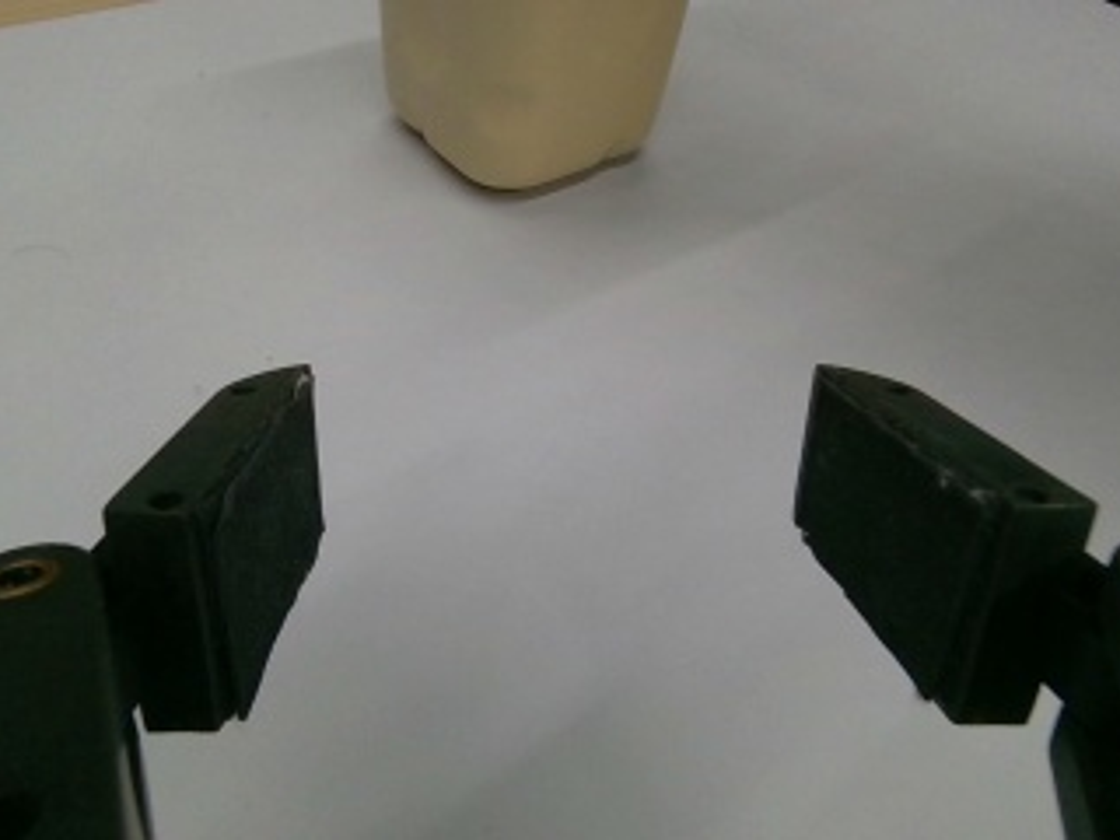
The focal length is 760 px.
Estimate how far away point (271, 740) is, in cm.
14.9
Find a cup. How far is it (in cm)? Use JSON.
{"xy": [533, 89], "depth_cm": 23.3}
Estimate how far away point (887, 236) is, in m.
0.276
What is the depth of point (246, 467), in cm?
8.0
